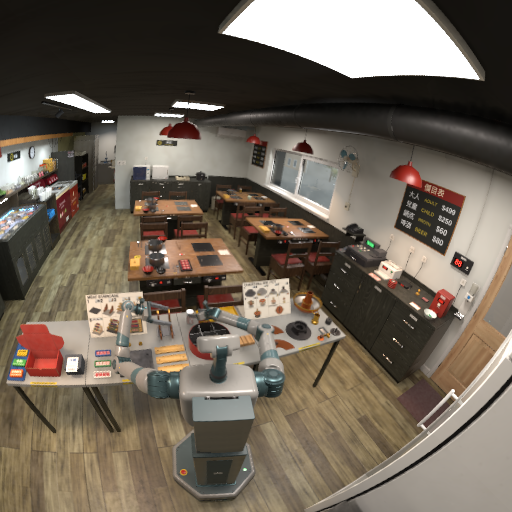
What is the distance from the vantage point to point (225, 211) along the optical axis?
5758mm

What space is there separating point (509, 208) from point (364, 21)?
2471 millimetres

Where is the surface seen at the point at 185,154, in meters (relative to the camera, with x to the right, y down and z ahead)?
(-1.877, -2.702, 6.177)

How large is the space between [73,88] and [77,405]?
9.122 feet

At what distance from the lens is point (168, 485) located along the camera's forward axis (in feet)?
3.917

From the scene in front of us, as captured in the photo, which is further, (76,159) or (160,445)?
(76,159)

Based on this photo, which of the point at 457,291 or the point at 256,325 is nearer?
the point at 256,325

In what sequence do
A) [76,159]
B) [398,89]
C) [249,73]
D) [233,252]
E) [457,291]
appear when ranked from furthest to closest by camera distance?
[76,159], [233,252], [457,291], [249,73], [398,89]

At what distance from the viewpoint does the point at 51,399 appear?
1478 millimetres

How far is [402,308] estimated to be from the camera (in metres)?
2.280

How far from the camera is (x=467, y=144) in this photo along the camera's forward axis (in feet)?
2.428

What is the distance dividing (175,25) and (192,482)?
231.7 cm

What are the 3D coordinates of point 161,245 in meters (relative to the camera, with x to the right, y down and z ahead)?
(-1.081, -0.120, 2.751)

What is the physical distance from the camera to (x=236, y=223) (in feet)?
16.838

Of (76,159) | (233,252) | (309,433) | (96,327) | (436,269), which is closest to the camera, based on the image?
(96,327)

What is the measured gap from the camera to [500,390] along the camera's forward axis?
13.56 inches

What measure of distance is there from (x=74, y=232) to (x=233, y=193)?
3.754m

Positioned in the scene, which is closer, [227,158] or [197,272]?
[197,272]

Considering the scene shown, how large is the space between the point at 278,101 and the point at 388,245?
2.268 m

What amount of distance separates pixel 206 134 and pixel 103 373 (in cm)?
633.0

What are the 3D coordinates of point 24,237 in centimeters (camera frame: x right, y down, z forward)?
(-327.1, -26.1, 250.1)

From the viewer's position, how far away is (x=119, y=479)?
1.117 m

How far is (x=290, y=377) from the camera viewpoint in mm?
2354
